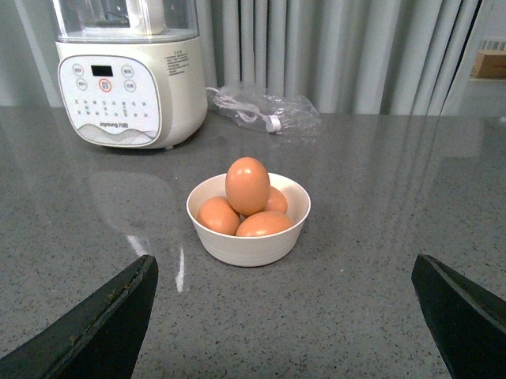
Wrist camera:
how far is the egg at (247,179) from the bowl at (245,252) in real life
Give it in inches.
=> Roughly 2.5 in.
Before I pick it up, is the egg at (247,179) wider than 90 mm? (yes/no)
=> no
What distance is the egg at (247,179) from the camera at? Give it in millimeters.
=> It's roughly 281 mm from the lens.
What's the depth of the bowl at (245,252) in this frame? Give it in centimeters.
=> 26.9 cm or so.
